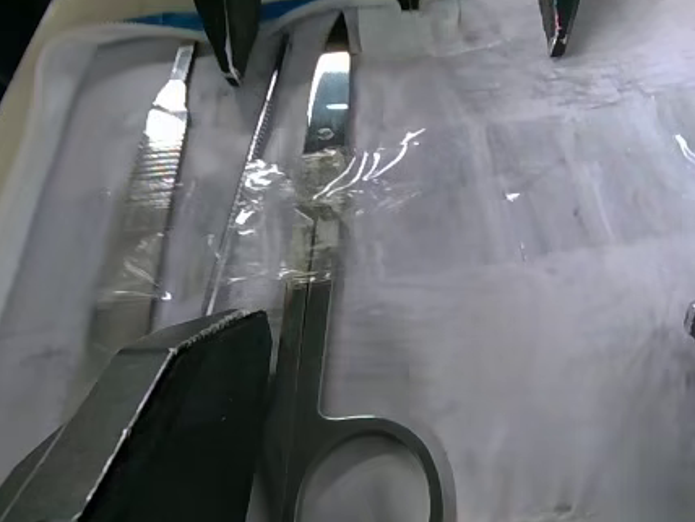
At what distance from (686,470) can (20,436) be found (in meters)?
0.100

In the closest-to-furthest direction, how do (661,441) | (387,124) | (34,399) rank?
(661,441)
(34,399)
(387,124)

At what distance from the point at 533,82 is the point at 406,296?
0.191ft

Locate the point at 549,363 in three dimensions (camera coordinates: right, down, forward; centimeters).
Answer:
(3.1, 1.6, 9.5)

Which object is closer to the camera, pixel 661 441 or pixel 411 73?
pixel 661 441

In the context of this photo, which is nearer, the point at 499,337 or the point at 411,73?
the point at 499,337

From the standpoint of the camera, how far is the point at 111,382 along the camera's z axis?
0.225 ft

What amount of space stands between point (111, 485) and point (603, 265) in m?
0.080

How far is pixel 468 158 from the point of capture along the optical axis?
0.402 feet

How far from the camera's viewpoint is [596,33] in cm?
13.8

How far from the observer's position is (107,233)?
0.128 m

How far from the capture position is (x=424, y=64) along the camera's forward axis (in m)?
0.142

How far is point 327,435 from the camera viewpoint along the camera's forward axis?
9.4 centimetres

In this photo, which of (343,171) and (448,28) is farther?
(448,28)

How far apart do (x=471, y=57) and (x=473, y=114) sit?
0.061 feet

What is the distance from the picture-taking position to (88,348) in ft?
0.368

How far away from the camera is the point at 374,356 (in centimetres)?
10.1

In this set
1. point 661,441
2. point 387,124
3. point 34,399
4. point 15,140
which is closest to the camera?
point 661,441

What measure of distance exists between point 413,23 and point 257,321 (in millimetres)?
88

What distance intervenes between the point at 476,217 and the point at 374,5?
73 millimetres

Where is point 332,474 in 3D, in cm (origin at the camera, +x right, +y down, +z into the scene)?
(-0.2, 3.1, 9.2)

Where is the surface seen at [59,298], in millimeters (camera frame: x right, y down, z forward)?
(-52, 7, 120)

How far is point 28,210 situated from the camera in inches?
5.34
